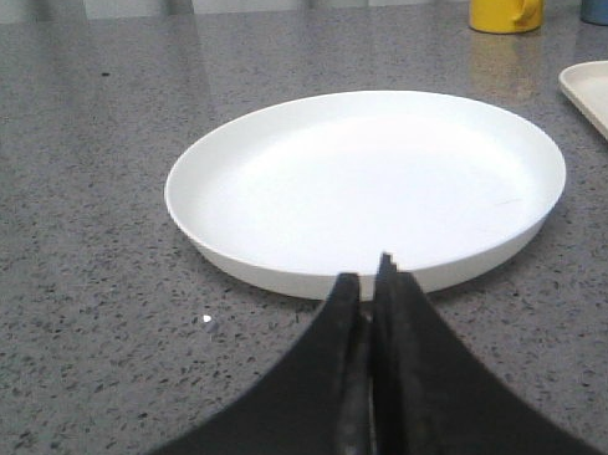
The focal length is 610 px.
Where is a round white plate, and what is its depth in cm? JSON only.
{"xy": [297, 192], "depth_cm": 30.7}
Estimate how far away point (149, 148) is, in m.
0.37
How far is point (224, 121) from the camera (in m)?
0.41
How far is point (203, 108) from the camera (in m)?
0.43
